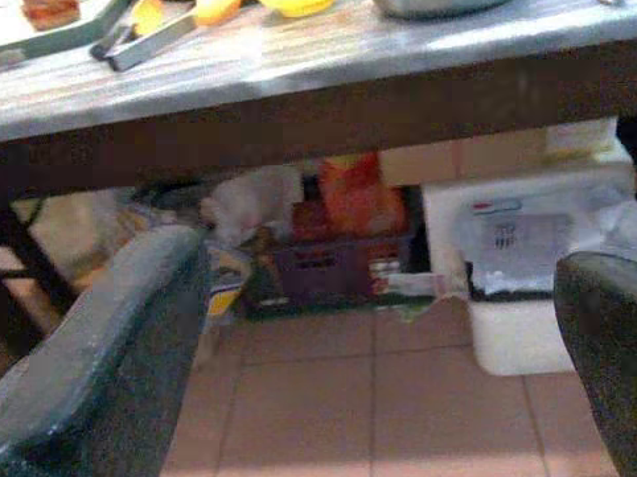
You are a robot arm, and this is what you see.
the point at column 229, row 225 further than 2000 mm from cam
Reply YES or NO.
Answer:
NO.
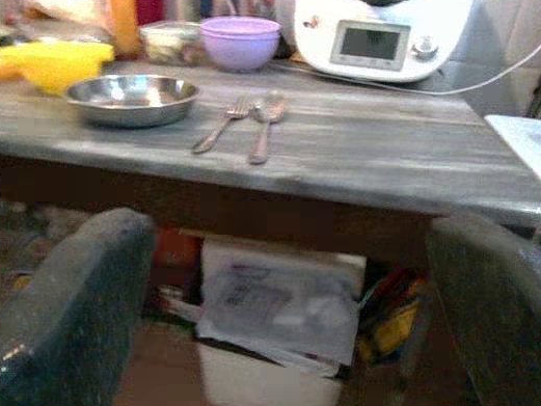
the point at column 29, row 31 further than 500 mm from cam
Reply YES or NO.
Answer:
YES.
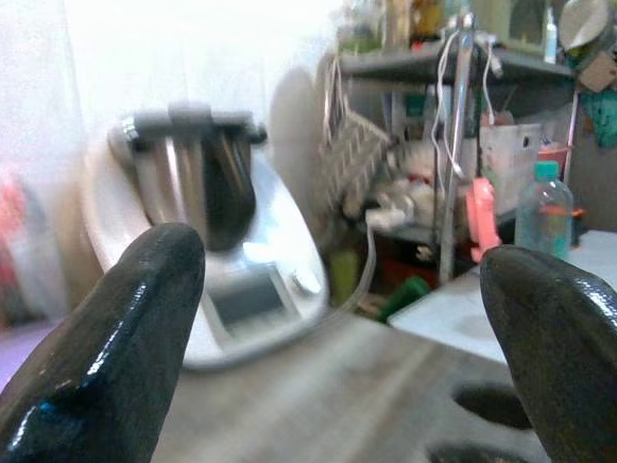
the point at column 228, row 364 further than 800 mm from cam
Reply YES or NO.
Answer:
NO.
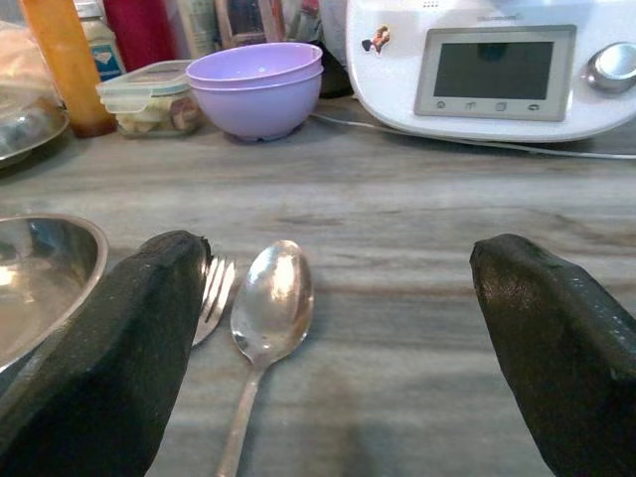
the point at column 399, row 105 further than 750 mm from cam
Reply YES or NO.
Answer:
NO.
